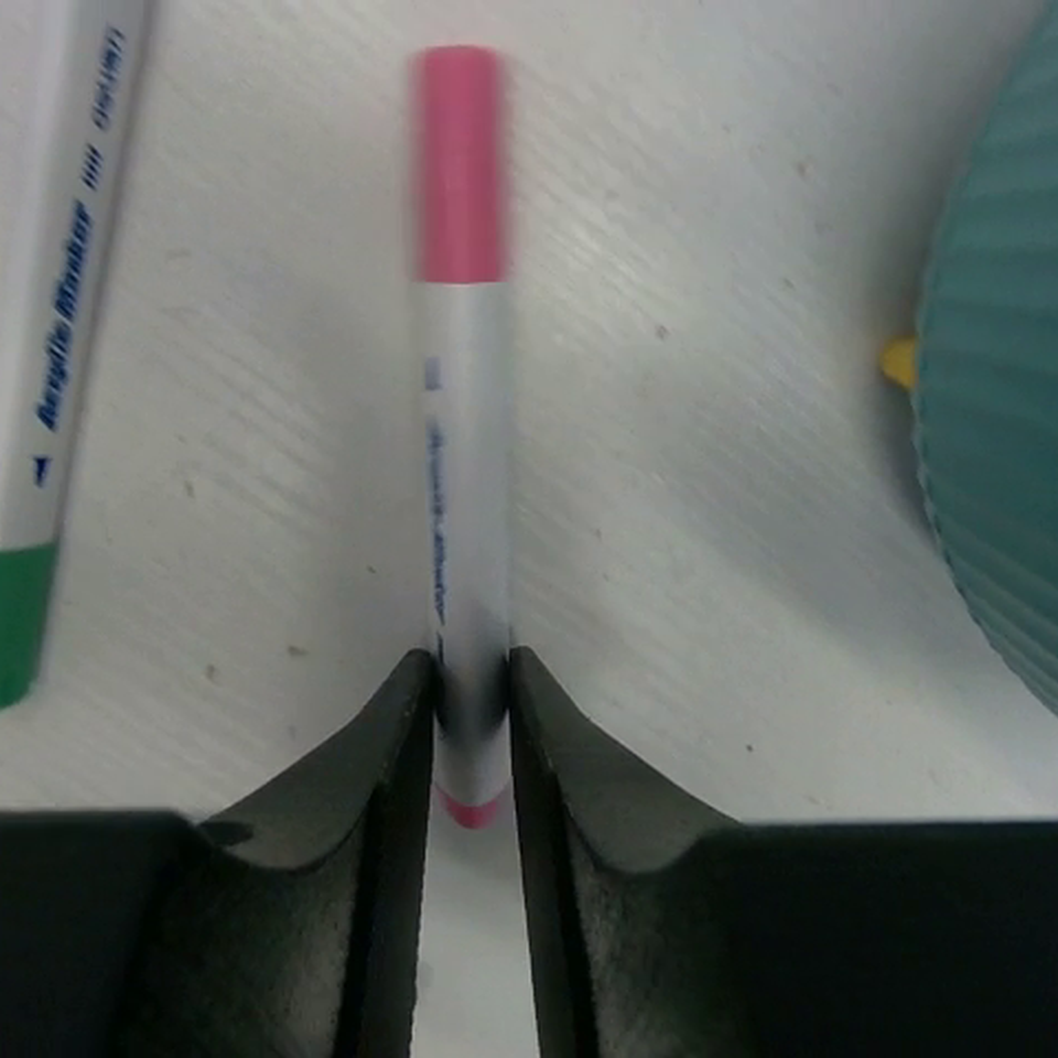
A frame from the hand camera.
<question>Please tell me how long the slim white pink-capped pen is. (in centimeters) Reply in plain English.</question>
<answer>around 12.2 cm</answer>
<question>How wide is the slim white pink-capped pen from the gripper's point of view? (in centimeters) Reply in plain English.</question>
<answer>Probably around 1.2 cm.</answer>
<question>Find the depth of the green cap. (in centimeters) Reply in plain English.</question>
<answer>Its depth is about 13.5 cm.</answer>
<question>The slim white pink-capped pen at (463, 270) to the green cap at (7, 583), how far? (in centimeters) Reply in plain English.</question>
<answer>Roughly 8.6 cm.</answer>
